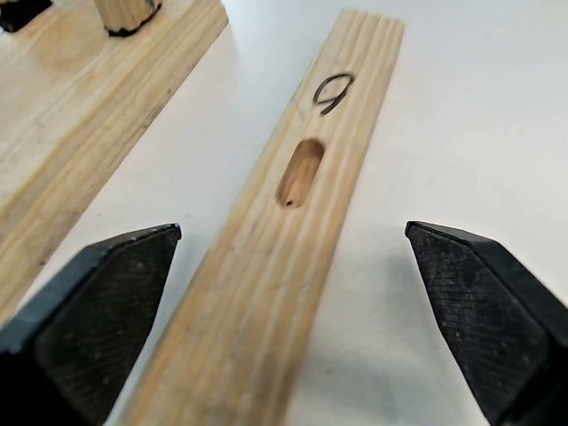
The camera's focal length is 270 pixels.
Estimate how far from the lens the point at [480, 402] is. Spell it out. six centimetres
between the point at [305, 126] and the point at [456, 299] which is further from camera the point at [305, 126]
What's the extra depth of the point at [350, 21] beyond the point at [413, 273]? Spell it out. four centimetres
